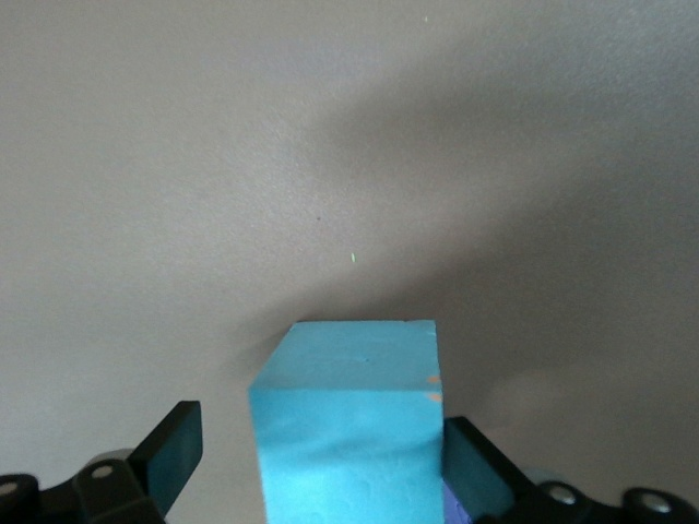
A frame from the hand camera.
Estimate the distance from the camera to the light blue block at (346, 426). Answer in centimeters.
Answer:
13.2 cm
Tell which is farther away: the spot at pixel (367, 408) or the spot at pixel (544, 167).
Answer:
The spot at pixel (544, 167)
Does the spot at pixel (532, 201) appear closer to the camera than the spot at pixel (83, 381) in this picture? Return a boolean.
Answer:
True
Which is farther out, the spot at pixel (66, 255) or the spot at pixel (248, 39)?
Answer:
The spot at pixel (66, 255)
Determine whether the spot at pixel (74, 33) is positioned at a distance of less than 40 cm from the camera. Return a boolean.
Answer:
True
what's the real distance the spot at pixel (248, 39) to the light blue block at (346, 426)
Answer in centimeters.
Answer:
14.7 cm
